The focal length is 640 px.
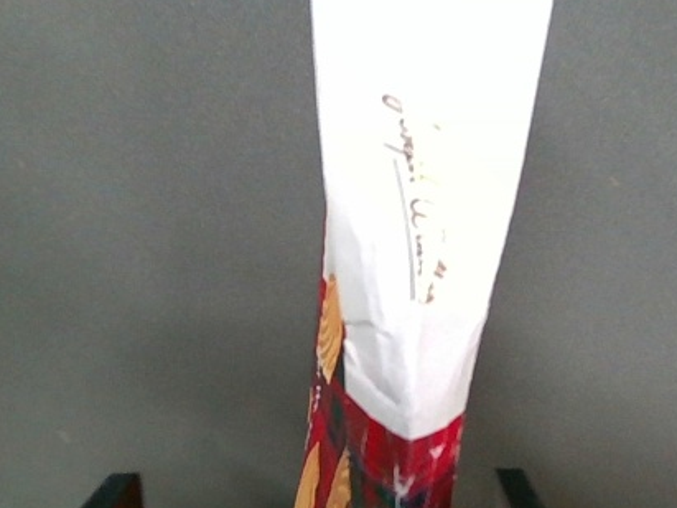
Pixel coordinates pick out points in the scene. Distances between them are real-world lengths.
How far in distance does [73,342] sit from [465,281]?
0.558 feet

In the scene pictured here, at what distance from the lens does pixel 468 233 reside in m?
0.098

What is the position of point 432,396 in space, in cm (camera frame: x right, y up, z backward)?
(1.5, -2.3, -10.0)

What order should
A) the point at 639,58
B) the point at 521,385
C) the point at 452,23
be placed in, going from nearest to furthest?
1. the point at 452,23
2. the point at 639,58
3. the point at 521,385

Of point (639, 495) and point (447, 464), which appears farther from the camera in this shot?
point (639, 495)

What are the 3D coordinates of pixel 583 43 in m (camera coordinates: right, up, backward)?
(0.074, 0.063, -0.190)

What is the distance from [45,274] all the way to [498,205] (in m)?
0.175

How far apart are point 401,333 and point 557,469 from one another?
14.6 centimetres

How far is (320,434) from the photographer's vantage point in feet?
0.627

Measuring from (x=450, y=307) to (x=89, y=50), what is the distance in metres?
0.160

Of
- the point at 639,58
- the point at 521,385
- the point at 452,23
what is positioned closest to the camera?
the point at 452,23

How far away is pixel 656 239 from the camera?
0.650 ft

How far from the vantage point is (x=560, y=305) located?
20.5 cm

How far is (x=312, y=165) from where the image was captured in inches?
8.07

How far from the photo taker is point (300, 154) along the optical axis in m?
0.205

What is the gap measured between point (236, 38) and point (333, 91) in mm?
111

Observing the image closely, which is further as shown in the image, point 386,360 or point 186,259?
point 186,259

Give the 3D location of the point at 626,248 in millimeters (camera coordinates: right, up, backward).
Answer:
(92, 2, -199)

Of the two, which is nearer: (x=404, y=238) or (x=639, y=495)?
(x=404, y=238)

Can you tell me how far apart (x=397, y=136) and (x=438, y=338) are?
32 mm

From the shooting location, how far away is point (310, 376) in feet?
0.713

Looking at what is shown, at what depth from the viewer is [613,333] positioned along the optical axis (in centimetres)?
20.5

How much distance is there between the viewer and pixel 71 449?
232mm
